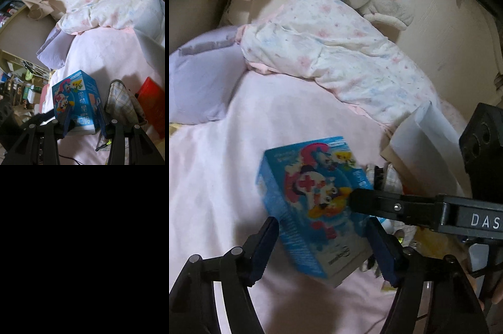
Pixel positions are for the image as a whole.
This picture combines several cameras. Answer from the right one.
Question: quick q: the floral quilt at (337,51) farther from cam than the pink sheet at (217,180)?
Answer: yes

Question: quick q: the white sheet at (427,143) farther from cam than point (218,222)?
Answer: yes

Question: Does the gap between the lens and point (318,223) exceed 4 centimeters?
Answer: yes

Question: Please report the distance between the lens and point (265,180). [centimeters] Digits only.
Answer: 11.7

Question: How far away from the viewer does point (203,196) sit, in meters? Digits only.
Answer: 0.117

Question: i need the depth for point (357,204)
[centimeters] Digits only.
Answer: 11.4

